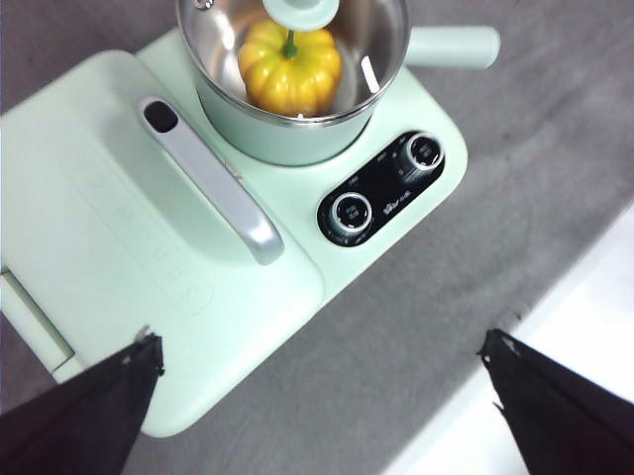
Q: Is the gripper currently to the right of the lid at pixel (250, 86), so that it must move left? Write 1 for yes and 0 for no.
A: 1
Q: In this image, is the steel handle at pixel (168, 128) less than 4.9in from the tips of the fingers? Write 1 for yes and 0 for no.
A: 0
Q: How far forward until the jaws are level with the lid at pixel (250, 86)?
A: 9.9in.
